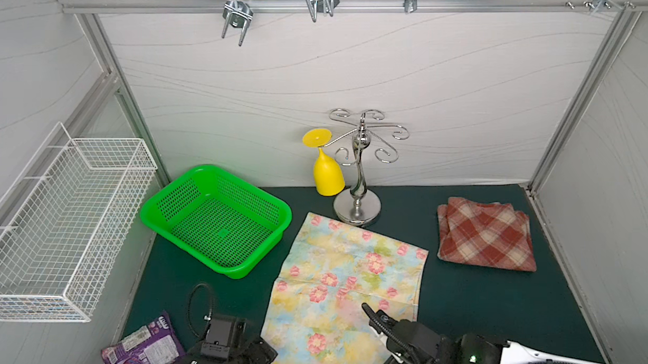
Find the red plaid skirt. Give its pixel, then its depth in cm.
(491, 235), 108.9 cm
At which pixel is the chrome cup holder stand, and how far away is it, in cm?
(360, 204), 116.9 cm
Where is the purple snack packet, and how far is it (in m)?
(135, 355), 0.861 m
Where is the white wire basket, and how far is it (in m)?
(46, 250), 0.694 m
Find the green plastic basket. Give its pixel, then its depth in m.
(224, 219), 1.147 m
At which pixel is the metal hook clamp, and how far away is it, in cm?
(409, 3), 80.1 cm
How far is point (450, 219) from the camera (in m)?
1.107
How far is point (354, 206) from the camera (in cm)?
117.2
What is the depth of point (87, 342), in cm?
86.8
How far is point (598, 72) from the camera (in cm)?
95.6
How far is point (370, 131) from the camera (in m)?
0.961
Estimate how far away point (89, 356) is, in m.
0.866
